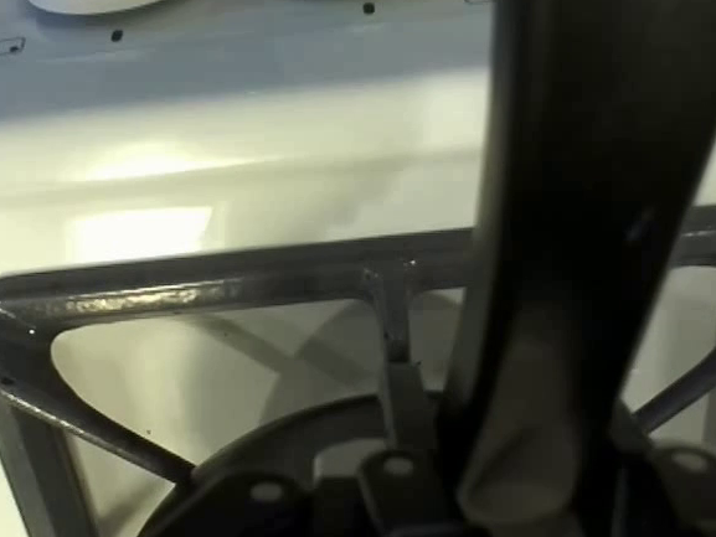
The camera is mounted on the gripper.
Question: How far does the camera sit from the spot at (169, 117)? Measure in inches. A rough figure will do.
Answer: 10 in

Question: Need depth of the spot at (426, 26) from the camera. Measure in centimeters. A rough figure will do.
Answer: 27 cm

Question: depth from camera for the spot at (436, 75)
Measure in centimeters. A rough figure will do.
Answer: 25 cm

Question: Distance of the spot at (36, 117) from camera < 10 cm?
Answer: no

